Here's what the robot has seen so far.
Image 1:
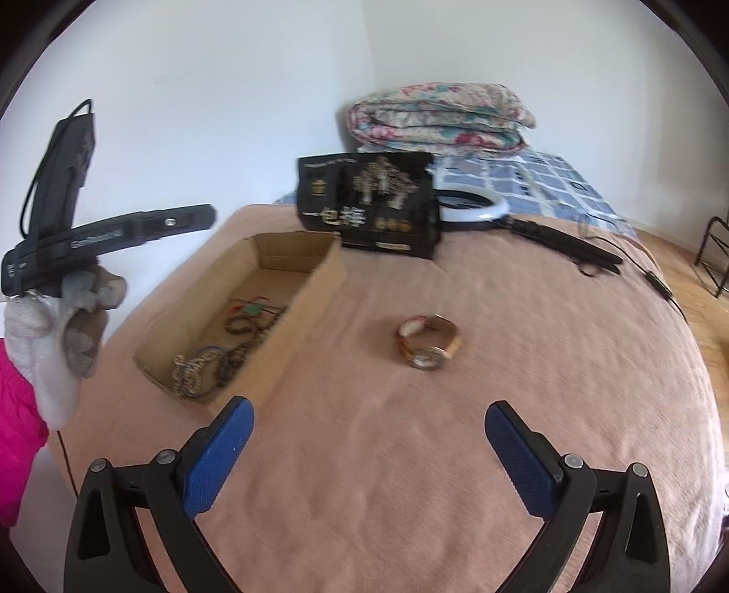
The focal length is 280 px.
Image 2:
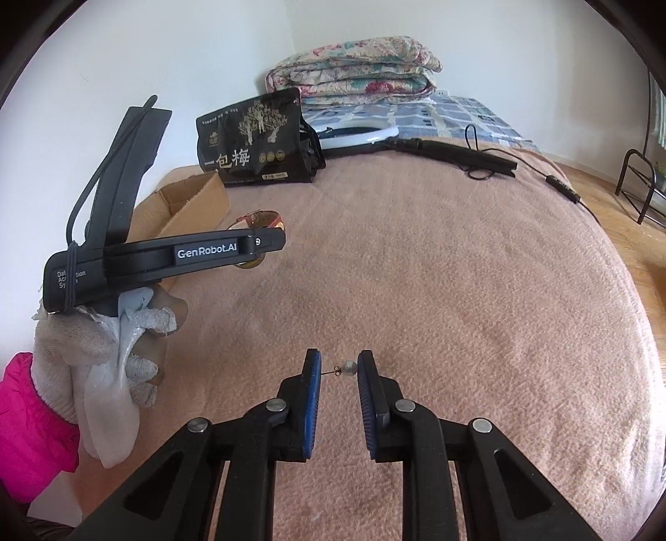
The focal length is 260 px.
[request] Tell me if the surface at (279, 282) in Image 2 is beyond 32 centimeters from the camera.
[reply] no
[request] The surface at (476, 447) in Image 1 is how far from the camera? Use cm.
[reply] The surface at (476, 447) in Image 1 sits about 19.4 centimeters away.
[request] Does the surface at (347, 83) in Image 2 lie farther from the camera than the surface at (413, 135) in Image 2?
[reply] yes
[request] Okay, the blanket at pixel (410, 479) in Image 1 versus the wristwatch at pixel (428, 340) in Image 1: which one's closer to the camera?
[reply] Going with the blanket.
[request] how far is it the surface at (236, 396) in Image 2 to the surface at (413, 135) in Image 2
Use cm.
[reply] About 60.7 centimeters, straight-line.
